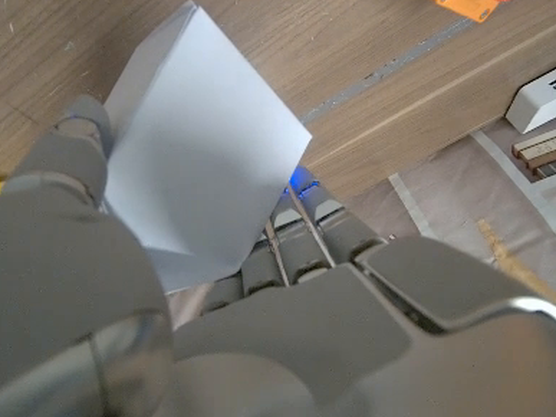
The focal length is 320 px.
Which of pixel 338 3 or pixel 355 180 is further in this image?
pixel 355 180

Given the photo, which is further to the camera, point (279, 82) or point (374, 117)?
point (374, 117)

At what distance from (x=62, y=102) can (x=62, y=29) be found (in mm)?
61

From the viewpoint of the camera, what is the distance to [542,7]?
412 millimetres

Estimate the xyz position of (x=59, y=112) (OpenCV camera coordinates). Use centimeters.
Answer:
(-19.4, -7.8, 27.1)

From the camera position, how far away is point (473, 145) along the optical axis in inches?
23.30

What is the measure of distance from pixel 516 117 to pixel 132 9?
601 millimetres

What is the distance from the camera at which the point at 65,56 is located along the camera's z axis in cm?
24.0

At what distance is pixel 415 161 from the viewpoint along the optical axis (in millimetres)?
609

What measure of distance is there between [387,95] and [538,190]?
0.297 m

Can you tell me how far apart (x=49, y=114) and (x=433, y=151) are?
58.1cm

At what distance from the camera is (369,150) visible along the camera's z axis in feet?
1.700

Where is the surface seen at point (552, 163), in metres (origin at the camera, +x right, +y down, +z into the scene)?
(0.427, -0.065, 0.542)

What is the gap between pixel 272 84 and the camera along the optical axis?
1.120ft

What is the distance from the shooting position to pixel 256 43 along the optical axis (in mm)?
298

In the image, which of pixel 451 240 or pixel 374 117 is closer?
pixel 374 117

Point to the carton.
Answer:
[200, 148]

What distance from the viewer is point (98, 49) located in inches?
9.67
